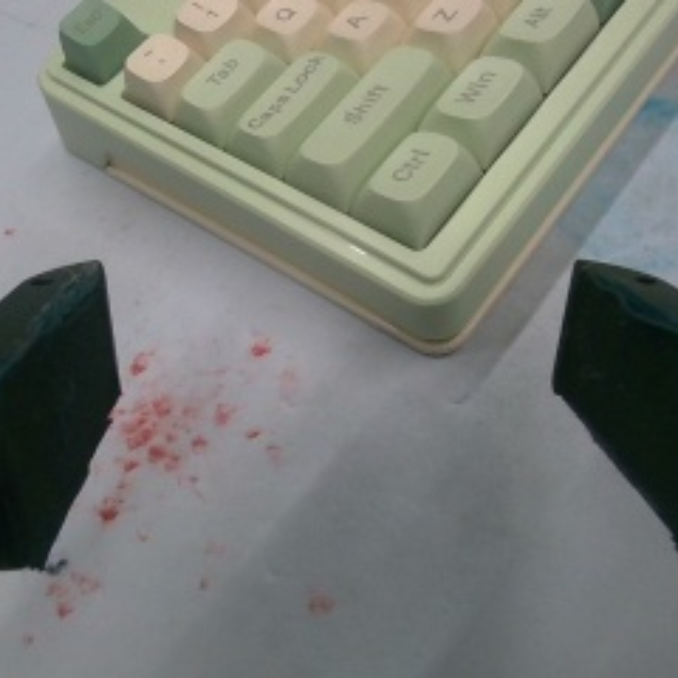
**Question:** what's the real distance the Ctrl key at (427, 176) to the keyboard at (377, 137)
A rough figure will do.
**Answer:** approximately 16 mm

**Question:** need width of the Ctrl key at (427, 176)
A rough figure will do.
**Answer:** approximately 23 mm

